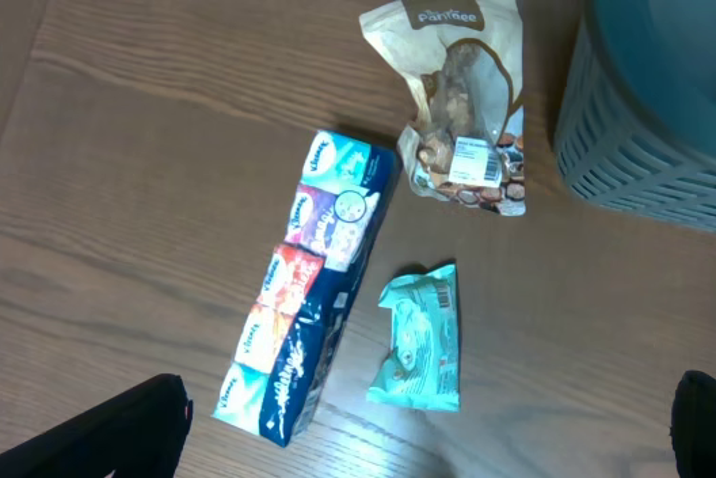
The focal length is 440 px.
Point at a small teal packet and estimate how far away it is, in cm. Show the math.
Position in the image: (415, 384)
Edge pixels: (412, 274), (412, 408)
Apparent size = 408 - 274 = 134 px
Physical size ≈ 11.5 cm
Depth = focal length * physical size / apparent size = 440 * 11.5 / 134 = 37.8 cm
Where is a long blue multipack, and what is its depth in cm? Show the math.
Position in the image: (299, 313)
Edge pixels: (255, 433), (363, 143)
Apparent size = sqrt((363 - 255)^2 + (433 - 143)^2) = 309 px
Physical size ≈ 26.0 cm
Depth = focal length * physical size / apparent size = 440 * 26.0 / 309 = 37.0 cm
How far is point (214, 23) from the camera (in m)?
0.47
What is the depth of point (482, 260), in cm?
41.5
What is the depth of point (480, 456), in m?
0.40
